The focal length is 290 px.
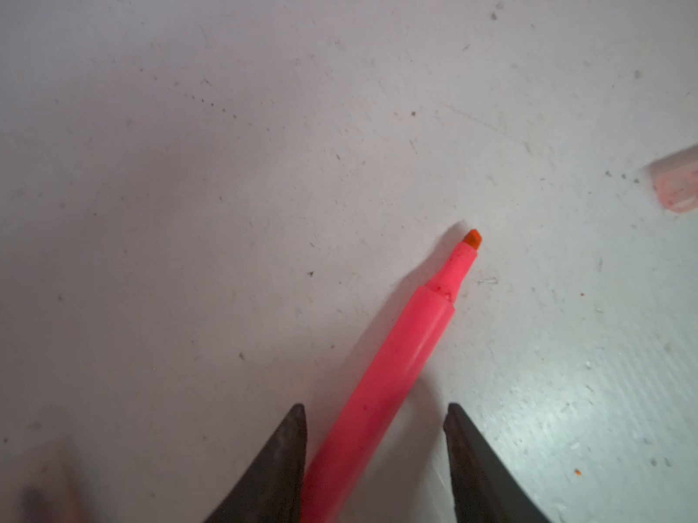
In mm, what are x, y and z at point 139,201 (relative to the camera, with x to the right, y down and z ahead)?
(-78, -21, 118)

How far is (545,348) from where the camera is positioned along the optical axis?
98mm

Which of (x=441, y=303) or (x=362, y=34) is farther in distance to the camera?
(x=362, y=34)

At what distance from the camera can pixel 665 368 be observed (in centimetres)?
9.4

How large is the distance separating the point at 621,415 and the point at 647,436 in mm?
11

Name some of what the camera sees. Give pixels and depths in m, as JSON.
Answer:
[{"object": "white table", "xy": [181, 180], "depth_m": 0.117}, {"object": "pink pen", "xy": [389, 362], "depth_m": 0.092}]

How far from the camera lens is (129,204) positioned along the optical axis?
0.386 feet

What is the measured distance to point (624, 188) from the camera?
0.332 ft

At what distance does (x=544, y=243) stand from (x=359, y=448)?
0.300 feet

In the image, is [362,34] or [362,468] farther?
[362,34]

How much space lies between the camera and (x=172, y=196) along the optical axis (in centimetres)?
11.7

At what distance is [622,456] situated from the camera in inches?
3.66

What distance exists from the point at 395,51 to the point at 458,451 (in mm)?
134

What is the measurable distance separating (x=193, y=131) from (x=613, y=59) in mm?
169

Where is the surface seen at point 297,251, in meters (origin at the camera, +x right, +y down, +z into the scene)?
(-0.018, -0.004, 0.110)

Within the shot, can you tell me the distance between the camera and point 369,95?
11.4 centimetres

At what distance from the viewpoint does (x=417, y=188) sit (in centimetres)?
10.8
